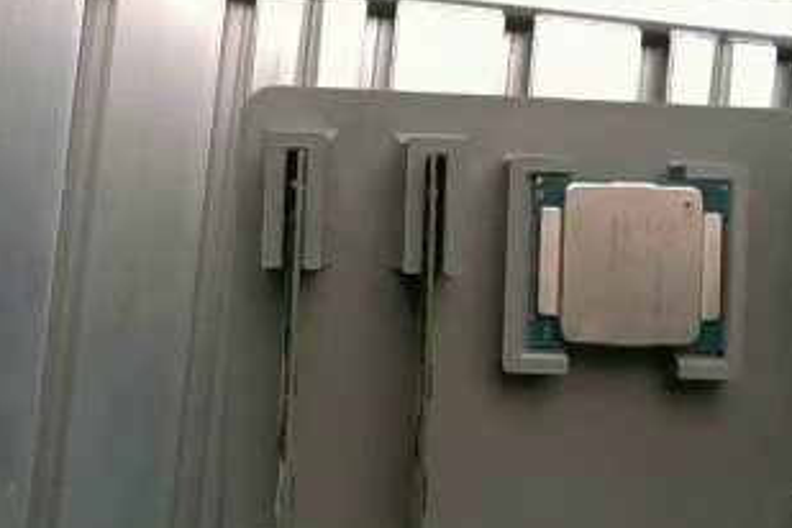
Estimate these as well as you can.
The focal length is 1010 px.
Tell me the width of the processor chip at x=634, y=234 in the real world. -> about 0.038 m
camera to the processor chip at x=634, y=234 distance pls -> about 0.267 m
